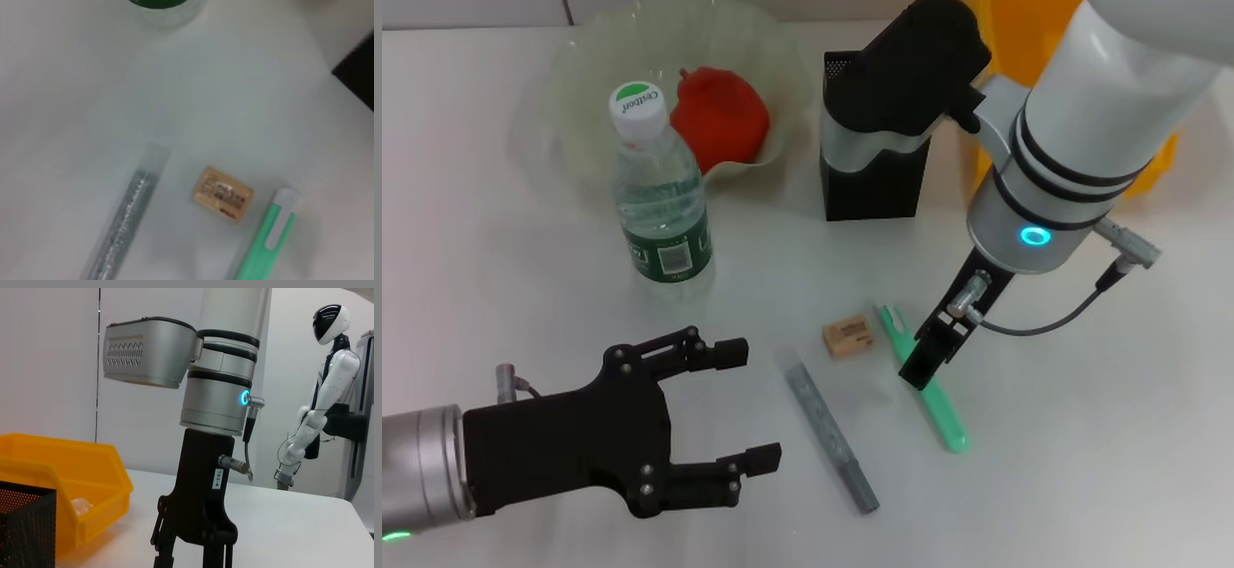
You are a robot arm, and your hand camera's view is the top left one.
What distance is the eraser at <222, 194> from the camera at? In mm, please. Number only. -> 205
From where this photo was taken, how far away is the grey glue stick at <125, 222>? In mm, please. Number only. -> 205
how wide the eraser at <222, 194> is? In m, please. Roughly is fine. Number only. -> 0.02
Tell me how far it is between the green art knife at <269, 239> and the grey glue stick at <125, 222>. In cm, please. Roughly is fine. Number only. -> 8
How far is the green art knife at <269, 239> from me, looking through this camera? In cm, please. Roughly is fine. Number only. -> 20
